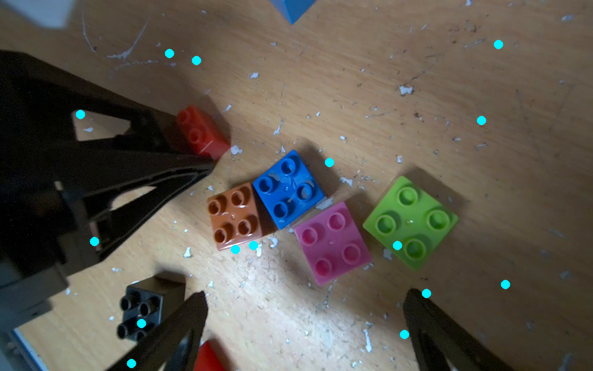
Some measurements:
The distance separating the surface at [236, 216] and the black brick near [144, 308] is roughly 3.3 inches.
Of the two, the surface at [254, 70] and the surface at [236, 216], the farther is the surface at [254, 70].
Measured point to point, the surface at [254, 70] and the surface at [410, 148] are 4.7 inches apart.
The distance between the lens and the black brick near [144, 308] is 5.2 inches.
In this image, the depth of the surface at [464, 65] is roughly 4.6 inches.
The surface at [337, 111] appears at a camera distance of 5.3 inches.
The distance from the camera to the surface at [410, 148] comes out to 4.8 inches.
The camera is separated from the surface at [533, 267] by 4.0 inches.
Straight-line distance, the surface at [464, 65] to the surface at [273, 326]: 7.3 inches.
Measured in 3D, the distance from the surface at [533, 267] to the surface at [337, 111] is 5.0 inches.
